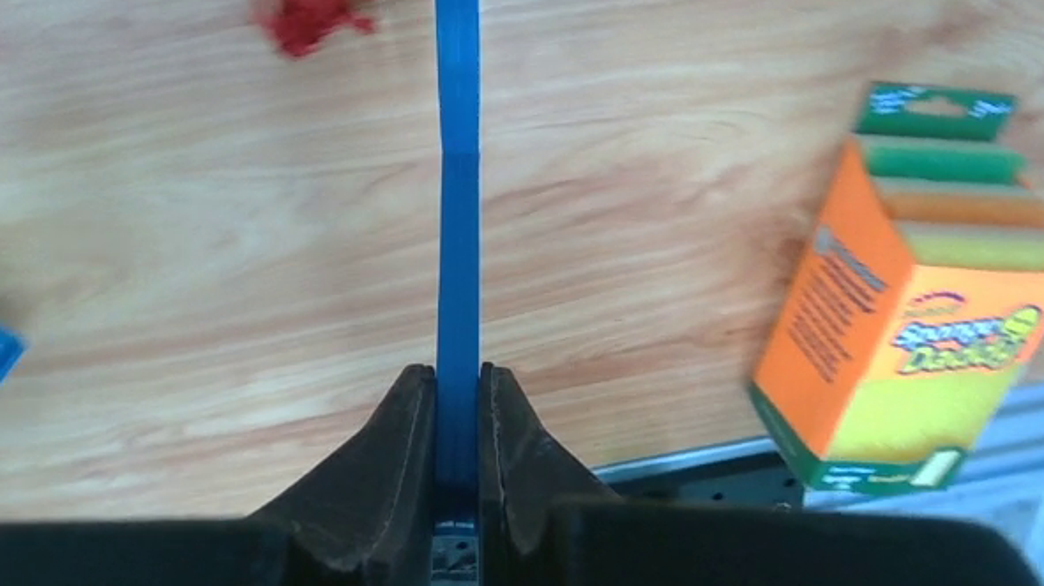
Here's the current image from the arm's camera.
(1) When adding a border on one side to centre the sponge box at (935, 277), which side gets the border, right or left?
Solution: right
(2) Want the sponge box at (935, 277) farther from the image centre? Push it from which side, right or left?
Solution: left
